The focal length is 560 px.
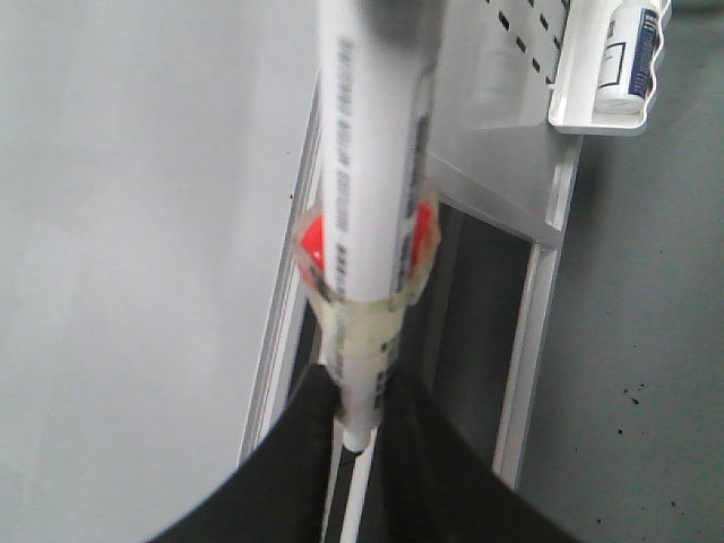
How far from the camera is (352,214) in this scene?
83mm

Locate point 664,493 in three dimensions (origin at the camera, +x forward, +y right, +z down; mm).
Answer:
(851, 456, 370)

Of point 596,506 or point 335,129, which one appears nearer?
point 335,129

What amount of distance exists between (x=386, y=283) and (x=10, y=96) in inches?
4.90

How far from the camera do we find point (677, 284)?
876 millimetres

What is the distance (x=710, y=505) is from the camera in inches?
32.02

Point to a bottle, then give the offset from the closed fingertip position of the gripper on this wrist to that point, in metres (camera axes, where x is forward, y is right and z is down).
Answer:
[627, 57], offset (0.380, 0.233, -0.202)

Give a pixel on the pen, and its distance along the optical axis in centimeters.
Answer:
(368, 203), 8.1 centimeters

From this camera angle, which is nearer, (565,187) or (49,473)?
(49,473)

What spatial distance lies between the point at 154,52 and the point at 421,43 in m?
0.146

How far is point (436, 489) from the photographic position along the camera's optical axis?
72 mm

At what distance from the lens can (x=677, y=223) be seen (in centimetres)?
88.8

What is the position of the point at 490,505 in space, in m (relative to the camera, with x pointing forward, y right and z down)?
(0.069, 0.016, 0.031)

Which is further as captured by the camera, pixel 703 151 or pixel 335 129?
pixel 703 151

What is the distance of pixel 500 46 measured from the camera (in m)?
0.427

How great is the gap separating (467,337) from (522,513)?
35.46 inches

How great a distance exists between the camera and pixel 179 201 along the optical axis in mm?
200

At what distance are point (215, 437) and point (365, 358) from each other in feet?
0.498

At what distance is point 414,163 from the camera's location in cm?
8.0
